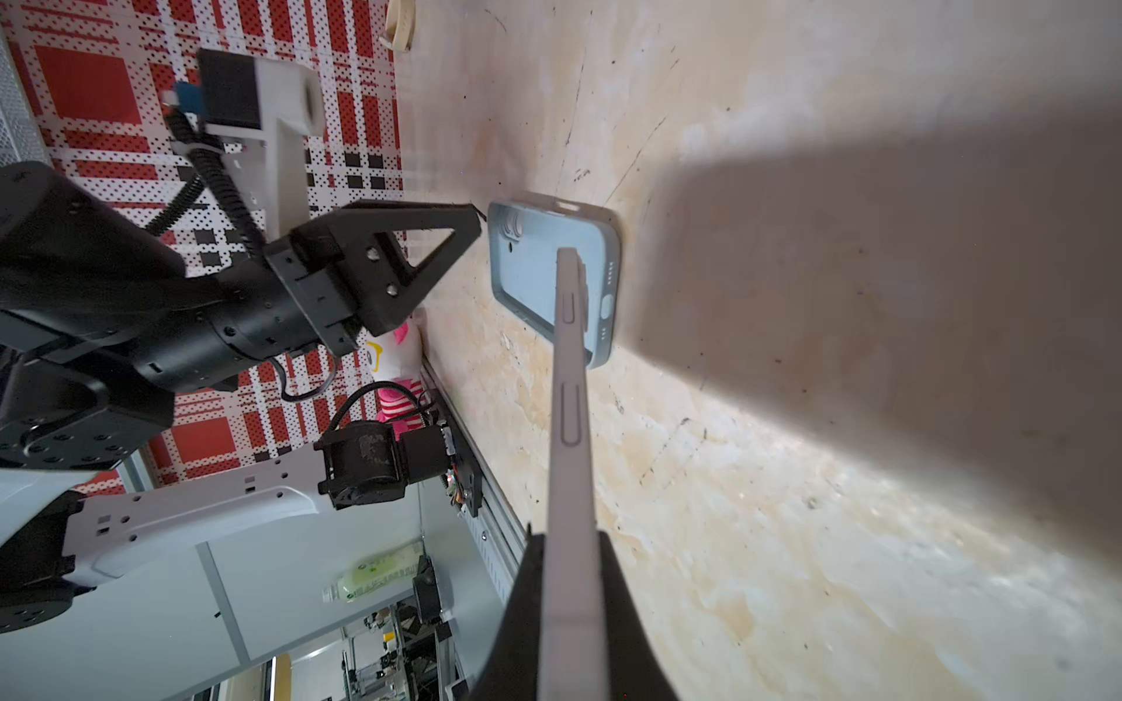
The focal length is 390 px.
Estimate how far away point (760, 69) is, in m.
0.12
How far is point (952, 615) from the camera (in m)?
0.10
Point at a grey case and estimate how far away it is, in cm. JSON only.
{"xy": [527, 229], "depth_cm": 26.8}
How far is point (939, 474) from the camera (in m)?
0.10
